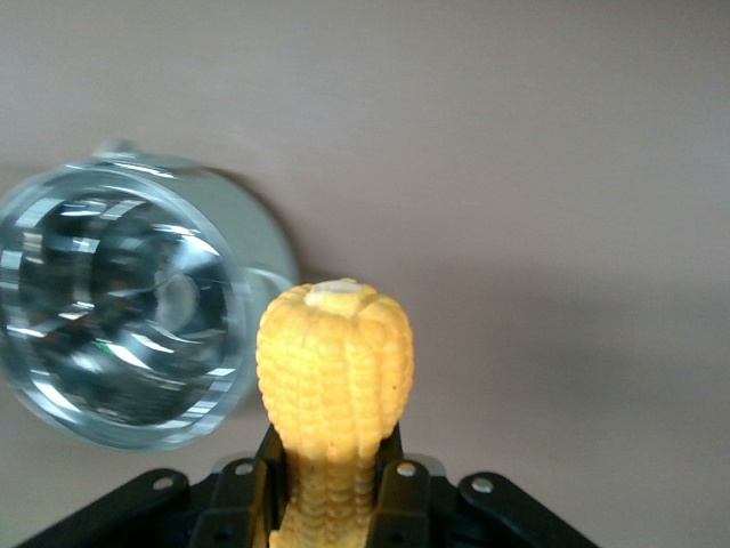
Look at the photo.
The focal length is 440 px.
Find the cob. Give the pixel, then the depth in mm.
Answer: [333, 377], 122 mm
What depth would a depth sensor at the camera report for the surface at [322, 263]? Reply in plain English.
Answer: Seen from the camera, the surface at [322, 263] lies at a depth of 459 mm.
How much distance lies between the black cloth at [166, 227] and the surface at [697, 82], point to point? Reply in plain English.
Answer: This image doesn't seem to have a black cloth in it.
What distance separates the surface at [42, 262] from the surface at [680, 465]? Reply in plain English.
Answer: Measured point to point, the surface at [42, 262] and the surface at [680, 465] are 649 mm apart.
